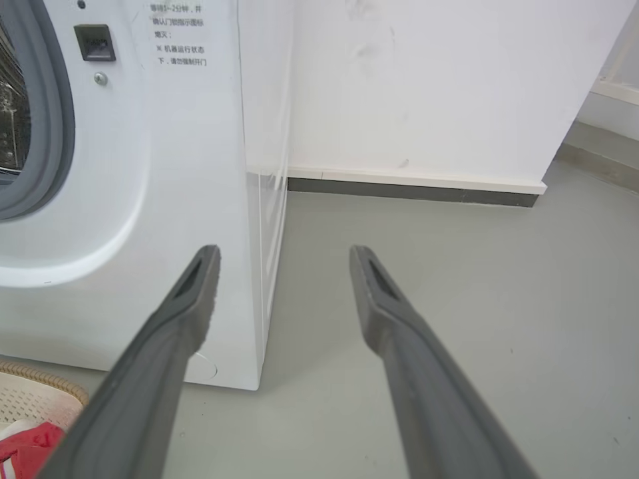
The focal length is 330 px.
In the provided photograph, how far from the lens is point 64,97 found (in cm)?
21.9

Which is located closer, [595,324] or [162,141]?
[162,141]

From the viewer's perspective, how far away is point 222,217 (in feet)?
0.877

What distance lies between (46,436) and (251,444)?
0.881ft

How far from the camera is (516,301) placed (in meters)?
0.700

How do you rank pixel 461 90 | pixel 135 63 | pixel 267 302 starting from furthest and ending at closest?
pixel 461 90 > pixel 267 302 > pixel 135 63

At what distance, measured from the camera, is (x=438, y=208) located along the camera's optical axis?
3.020 ft

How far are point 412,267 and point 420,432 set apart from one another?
27.77 inches

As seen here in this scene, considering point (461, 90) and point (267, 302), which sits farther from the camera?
point (461, 90)

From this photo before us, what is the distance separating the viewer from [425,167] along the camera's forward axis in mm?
882

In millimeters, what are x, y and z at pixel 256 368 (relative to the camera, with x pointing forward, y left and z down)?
(444, 87, 177)

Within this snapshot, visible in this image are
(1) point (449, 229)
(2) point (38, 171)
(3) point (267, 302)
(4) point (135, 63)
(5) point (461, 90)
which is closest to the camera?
(4) point (135, 63)

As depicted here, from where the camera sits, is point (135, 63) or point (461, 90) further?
point (461, 90)

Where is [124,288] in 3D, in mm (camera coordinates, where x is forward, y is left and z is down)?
(331, 210, 53)

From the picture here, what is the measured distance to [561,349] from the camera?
621mm

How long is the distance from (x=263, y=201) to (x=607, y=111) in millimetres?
1456

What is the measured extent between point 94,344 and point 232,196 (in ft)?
1.119

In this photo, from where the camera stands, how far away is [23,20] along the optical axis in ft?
0.600

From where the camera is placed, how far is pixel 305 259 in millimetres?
738

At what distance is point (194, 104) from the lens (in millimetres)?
205

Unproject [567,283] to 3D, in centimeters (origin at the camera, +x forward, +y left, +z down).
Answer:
(75.1, -52.3, 9.2)

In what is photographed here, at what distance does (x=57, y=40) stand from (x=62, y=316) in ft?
1.072

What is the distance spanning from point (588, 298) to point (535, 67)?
0.489 meters
